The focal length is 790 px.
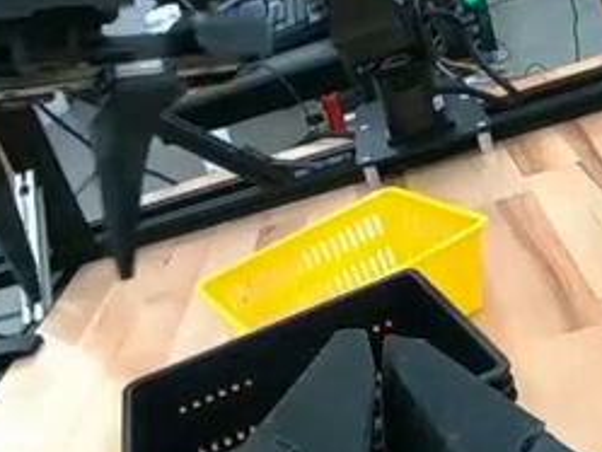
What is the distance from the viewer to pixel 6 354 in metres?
0.658

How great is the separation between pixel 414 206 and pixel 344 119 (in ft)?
1.272

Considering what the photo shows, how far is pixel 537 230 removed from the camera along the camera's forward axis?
0.541m

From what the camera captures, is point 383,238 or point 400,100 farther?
point 400,100

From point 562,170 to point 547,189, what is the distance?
3.5cm

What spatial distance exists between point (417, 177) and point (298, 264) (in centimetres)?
21.5

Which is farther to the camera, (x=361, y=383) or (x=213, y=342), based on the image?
(x=213, y=342)

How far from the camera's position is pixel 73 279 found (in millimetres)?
785

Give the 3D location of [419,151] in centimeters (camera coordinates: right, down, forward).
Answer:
(10.8, -6.9, 71.4)

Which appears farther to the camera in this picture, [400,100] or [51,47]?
[400,100]

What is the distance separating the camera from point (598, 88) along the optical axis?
2.316ft

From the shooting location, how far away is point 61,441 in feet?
1.687

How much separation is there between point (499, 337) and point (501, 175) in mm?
238

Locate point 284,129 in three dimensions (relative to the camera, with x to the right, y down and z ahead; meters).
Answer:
(-0.021, -0.123, 0.994)

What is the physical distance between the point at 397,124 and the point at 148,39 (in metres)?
0.462

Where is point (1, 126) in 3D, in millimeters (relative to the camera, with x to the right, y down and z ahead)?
(-282, -94, 740)

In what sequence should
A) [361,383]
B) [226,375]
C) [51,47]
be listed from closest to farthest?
[361,383] < [51,47] < [226,375]

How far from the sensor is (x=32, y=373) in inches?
24.50

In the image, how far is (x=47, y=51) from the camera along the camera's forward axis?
0.279 meters

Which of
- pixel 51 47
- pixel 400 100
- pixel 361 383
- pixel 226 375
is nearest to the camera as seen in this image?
pixel 361 383

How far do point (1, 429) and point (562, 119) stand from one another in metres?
0.536

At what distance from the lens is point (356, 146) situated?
30.09 inches

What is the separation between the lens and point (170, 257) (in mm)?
749
